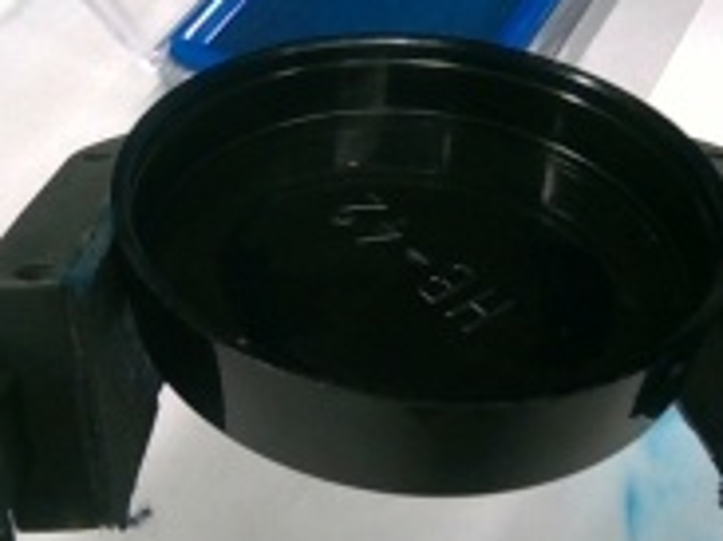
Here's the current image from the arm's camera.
[request] From where this photo was taken, how far away is the black round cap seen at (424, 262)? A rough figure will do.
[reply] 9 cm
[request] depth of the surface at (25, 471)
A rough figure will do.
[reply] 8 cm
[request] Now determine: the surface at (112, 13) or the surface at (555, 199), which is farther from the camera?
[reply] the surface at (112, 13)
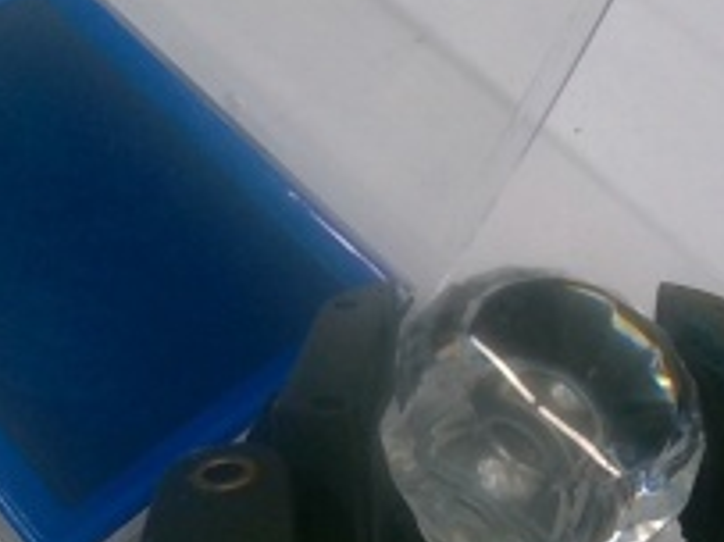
[request] From where this photo was taken, how far away is the surface at (119, 294)? A rough figure will do.
[reply] 16 cm
[request] depth of the surface at (215, 465)
A rough figure will do.
[reply] 7 cm
[request] Now determine: the surface at (287, 87) or the surface at (344, 476), which is farther from the camera?
[reply] the surface at (287, 87)
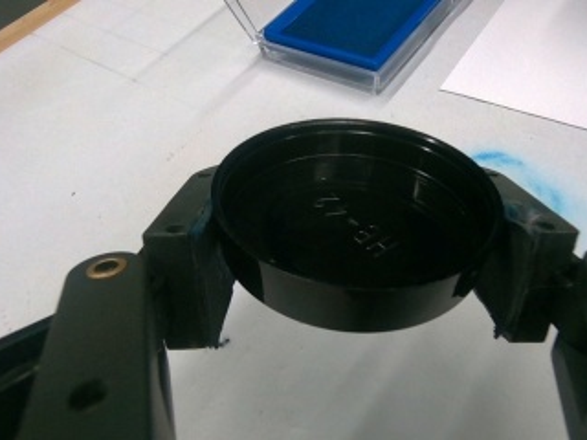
[request] From where this photo was taken, how far away is the cap seen at (354, 228)? A rough figure will do.
[reply] 9 cm
[request] depth of the surface at (398, 147)
A rough figure will do.
[reply] 9 cm
[request] Now determine: the surface at (0, 259) or the surface at (265, 195), which is farther from the camera?
[reply] the surface at (0, 259)
